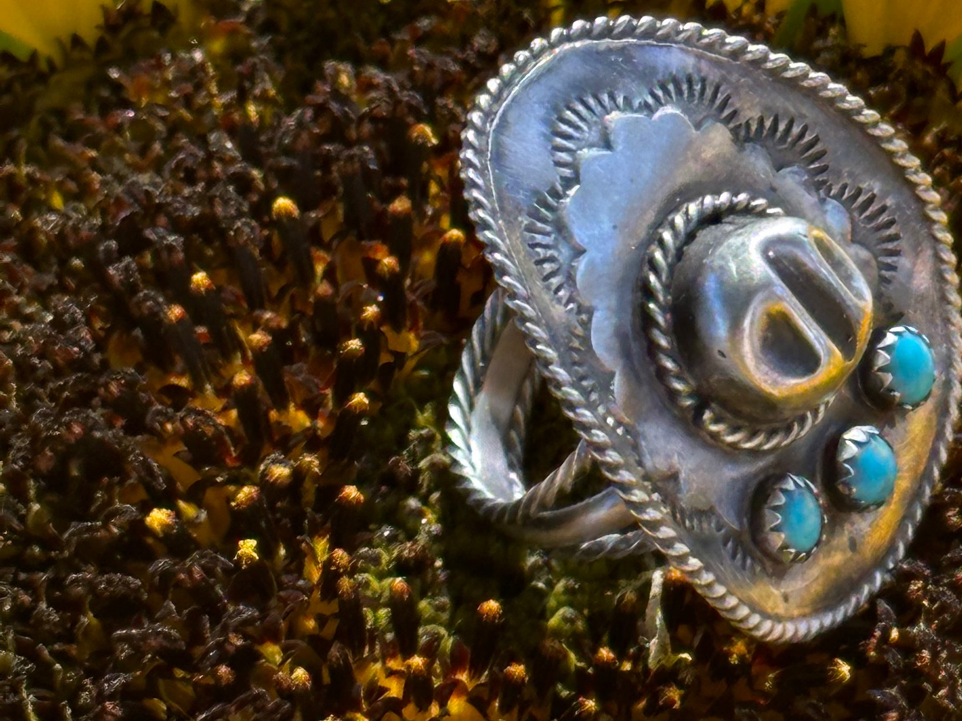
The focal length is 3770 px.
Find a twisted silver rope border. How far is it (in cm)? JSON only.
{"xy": [575, 393], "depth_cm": 19.8}
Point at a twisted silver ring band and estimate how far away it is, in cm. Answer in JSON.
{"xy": [502, 451], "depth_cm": 20.8}
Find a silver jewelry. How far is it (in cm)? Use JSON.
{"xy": [709, 318], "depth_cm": 20.1}
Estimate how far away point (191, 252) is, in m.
0.211
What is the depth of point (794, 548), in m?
0.203
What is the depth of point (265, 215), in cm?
21.3
